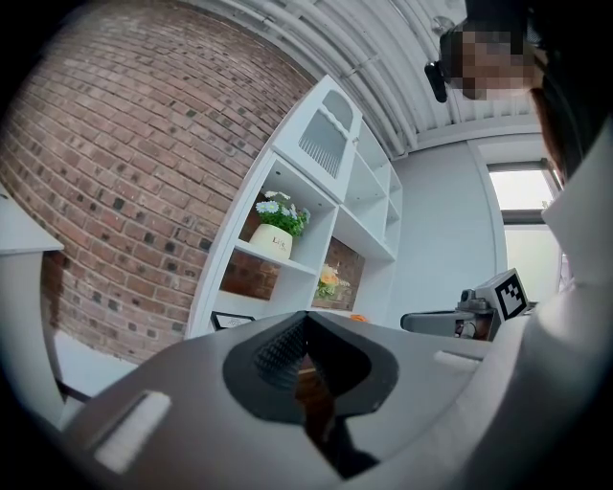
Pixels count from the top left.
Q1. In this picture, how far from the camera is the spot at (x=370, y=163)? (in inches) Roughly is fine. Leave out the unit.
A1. 37

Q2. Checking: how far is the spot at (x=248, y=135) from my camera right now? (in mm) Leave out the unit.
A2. 584

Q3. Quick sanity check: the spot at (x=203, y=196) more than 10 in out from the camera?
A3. Yes.

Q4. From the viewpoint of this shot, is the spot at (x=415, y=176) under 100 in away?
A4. Yes.

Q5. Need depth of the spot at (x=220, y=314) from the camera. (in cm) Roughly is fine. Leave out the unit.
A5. 39

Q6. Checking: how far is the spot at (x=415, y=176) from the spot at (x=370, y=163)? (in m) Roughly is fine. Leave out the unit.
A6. 0.81

